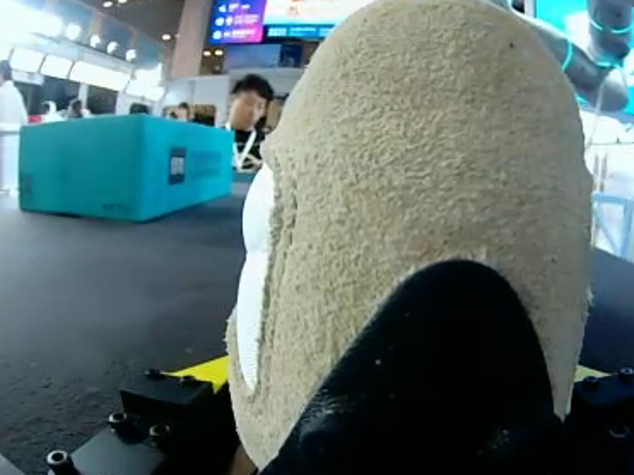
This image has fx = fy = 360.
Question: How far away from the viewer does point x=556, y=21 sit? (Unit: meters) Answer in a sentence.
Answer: The camera sees point x=556, y=21 at a depth of 1.145 m.

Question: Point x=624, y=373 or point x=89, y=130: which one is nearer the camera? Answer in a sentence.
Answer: Comparing point x=624, y=373 and point x=89, y=130, the smaller distance from the camera belongs to point x=624, y=373.

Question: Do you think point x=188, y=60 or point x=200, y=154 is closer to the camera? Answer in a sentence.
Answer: Of point x=188, y=60 and point x=200, y=154, the lower depth value goes to point x=200, y=154.

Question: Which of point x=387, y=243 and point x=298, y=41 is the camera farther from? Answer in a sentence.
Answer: When point x=387, y=243 and point x=298, y=41 are compared by camera distance, the farther is point x=298, y=41.

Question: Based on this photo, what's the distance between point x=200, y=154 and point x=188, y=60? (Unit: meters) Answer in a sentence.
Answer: The distance separating point x=200, y=154 and point x=188, y=60 is roughly 6.772 m.

